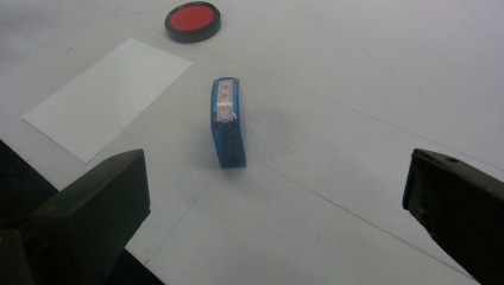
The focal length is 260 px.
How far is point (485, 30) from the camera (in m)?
0.285
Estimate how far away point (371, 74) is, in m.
0.260
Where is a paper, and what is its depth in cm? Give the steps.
Pixel: (84, 115)
Opposite edges: (53, 140), (152, 48)
Span in pixels = sqrt((152 - 53)^2 + (140 - 48)^2) = 135 px
Real span: about 14.5 cm
Distance from the camera = focal length * real span / span in pixels = 260 * 14.5 / 135 = 27.9 cm
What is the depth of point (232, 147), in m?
0.188
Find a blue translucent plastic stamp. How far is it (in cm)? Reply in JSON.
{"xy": [226, 119], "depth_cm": 16.9}
